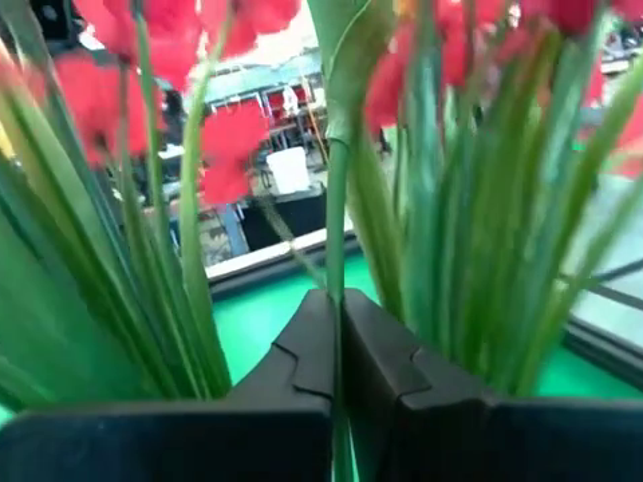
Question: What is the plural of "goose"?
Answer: Geese

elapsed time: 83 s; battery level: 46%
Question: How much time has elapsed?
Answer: 83 seconds

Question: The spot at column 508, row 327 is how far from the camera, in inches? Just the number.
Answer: 5.0

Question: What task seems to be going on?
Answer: The gripper seems to be handling a flower by its stem, perhaps to arrange it.

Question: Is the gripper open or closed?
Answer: Closed around a green stem

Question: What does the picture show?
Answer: A dark gripper holds a green stem between bunches of red flowers above a green surface, with a cluttered room behind.

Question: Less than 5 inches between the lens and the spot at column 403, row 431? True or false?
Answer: True.

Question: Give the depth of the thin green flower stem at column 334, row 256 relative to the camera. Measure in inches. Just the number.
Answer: 4.3

